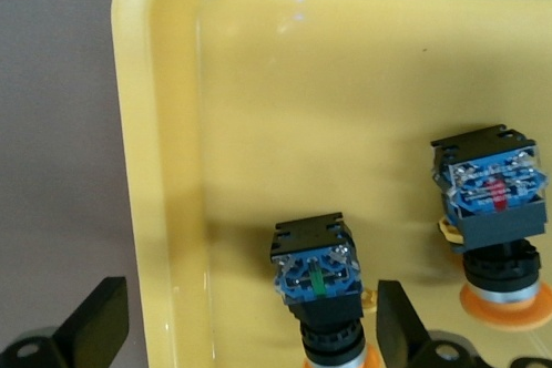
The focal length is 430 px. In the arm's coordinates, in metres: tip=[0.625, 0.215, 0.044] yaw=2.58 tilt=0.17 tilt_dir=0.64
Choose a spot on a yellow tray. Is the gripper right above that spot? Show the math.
Yellow tray: pixel (150, 144)
Going straight down, the gripper lands at: (266, 232)
Gap right in the image ≈ -0.042 m
Gap up in the image ≈ 0.053 m
Image right, in the arm's axes = (cos(yaw), sin(yaw)) = (cos(2.58), sin(2.58)) = (-0.846, 0.533)
Image up, in the arm's axes = (-sin(yaw), cos(yaw)) = (-0.533, -0.846)
Move = gap right × image right + gap up × image up = -0.042 × (-0.846, 0.533) + 0.053 × (-0.533, -0.846) = (0.007, -0.067) m
Goal = tip + move = (0.625, 0.215) + (0.007, -0.067) = (0.632, 0.148) m
Distance to move = √(0.007² + (-0.067)²) = 0.067 m
Lined up (within 0.02 m)? 0.067 ≥ 0.02, so no
